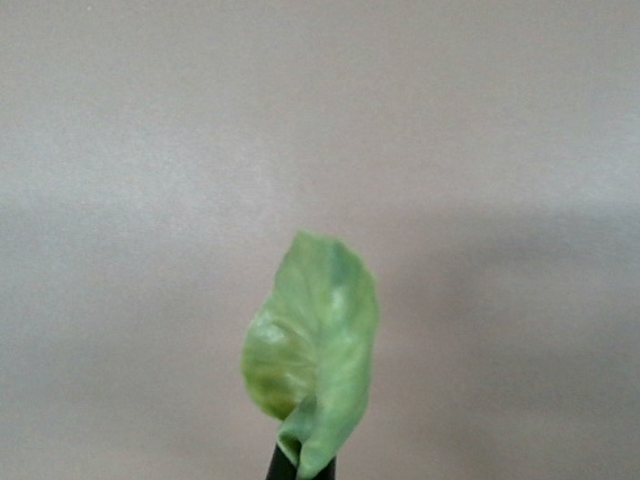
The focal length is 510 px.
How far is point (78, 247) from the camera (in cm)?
29.0
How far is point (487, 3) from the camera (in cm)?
26.3
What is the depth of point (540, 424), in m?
0.297
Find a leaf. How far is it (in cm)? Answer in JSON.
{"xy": [304, 363], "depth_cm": 14.7}
